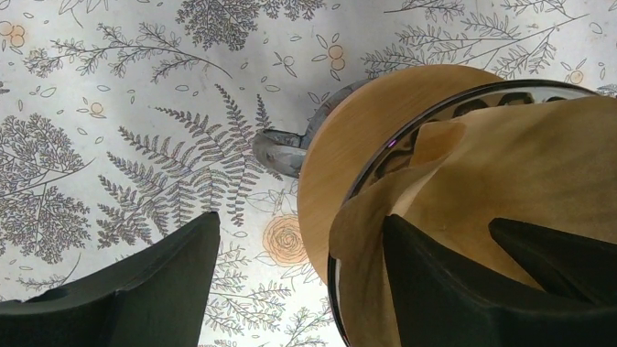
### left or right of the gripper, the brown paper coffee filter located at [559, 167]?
Right, judging by the image.

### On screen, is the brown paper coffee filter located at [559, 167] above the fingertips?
Yes.

